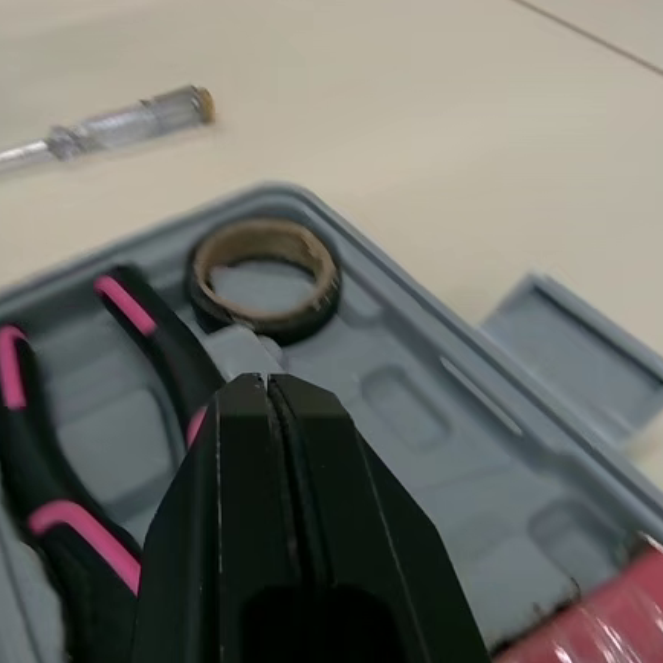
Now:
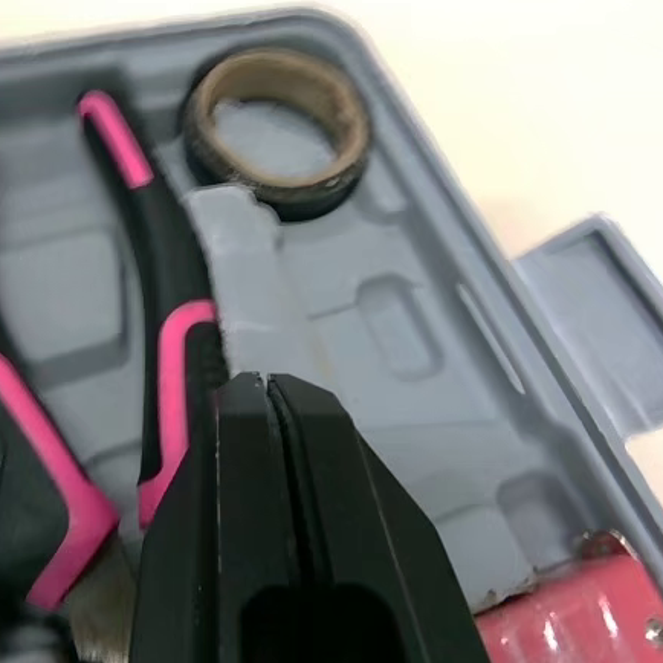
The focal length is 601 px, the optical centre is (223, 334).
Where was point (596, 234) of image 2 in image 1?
[536, 289]
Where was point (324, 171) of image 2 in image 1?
[308, 297]
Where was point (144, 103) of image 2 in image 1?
[155, 284]
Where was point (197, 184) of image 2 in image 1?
[207, 332]
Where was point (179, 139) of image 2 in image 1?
[188, 305]
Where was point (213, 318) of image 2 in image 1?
hidden
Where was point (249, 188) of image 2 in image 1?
[249, 325]
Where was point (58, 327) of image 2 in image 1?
[122, 470]
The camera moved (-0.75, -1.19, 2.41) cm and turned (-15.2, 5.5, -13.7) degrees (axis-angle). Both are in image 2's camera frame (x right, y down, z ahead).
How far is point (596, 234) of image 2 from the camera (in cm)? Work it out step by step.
Match in image 1: (536, 289)
Lens distortion: small
Without the rotation = (536, 289) rotated by (15.2, -5.5, 13.7) degrees = (497, 199)
Disparity in x = 497 - 596 = -99 px
Pixels from centre = 497 - 223 = 274 px
Depth = (focal length * move right - pixels from centre * move ahead) / disparity = (601 * (-0.75) - 274 * 2.41) / (-99) = (-450.75 - 660.34) / (-99) = -1111.09 / (-99) = 11.2 cm
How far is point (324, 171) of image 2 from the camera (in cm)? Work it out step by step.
Match in image 1: (308, 297)
Lens distortion: small
Without the rotation = (308, 297) rotated by (15.2, -5.5, 13.7) degrees = (279, 149)
Disparity in x = 279 - 324 = -45 px
Pixels from centre = 279 - 223 = 56 px
Depth = (focal length * move right - pixels from centre * move ahead) / disparity = (601 * (-0.75) - 56 * 2.41) / (-45) = (-450.75 - 134.96) / (-45) = -585.71 / (-45) = 13.0 cm
